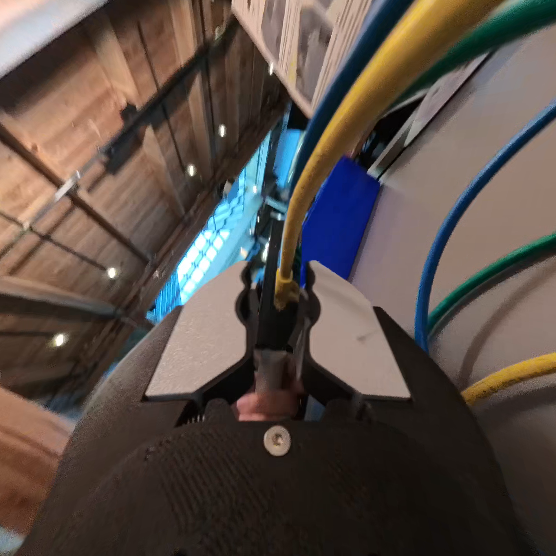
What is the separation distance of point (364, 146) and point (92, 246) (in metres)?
4.000

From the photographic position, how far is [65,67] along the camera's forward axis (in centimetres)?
219.8

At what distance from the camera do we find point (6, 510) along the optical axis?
55.8cm

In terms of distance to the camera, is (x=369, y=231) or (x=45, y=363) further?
(x=45, y=363)

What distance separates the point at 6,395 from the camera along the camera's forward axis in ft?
2.212

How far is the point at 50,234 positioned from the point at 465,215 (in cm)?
404.6

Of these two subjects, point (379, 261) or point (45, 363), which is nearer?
point (379, 261)

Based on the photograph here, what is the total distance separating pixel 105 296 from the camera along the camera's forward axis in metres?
4.542

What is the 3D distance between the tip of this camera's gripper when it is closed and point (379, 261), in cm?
20.2

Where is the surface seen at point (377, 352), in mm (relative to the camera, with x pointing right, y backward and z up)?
(32, -74, -24)

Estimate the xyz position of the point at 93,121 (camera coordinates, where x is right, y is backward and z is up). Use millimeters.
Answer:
(-2130, -2687, 1806)

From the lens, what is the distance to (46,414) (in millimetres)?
706

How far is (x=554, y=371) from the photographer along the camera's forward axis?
82 millimetres

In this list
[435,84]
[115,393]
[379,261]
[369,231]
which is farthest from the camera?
[435,84]

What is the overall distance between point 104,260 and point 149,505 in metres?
4.956

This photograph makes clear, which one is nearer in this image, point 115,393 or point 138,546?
point 138,546

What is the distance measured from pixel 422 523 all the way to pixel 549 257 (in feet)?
0.453

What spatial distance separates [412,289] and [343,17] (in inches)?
16.02

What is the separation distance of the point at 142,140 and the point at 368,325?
4383 mm

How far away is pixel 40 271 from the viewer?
9.907ft

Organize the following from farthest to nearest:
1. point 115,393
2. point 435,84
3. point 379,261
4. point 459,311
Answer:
point 435,84, point 379,261, point 459,311, point 115,393

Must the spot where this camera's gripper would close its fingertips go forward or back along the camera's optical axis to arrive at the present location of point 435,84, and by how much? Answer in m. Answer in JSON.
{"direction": "forward", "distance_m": 0.286}

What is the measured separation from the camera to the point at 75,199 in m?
2.961

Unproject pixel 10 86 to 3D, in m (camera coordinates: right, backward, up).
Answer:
(-2.219, -1.934, 1.588)

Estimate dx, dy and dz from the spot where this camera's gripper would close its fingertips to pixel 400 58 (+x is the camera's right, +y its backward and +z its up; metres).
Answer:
(0.021, 0.105, 0.029)

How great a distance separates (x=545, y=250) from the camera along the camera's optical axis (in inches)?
4.49

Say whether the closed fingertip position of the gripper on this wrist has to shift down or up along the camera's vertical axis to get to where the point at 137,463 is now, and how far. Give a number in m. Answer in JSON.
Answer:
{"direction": "down", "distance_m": 0.045}
